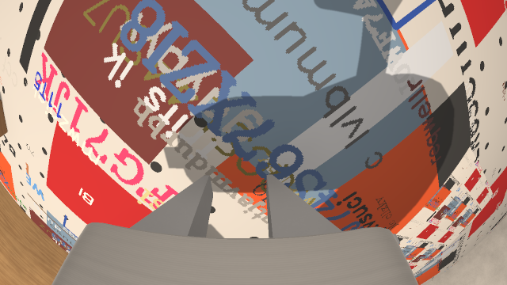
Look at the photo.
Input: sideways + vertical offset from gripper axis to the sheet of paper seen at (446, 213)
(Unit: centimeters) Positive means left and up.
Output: -23.7, -7.4
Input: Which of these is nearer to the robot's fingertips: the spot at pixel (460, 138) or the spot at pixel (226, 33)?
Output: spot at pixel (226, 33)
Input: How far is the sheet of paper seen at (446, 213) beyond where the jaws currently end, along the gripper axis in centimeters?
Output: 1.1
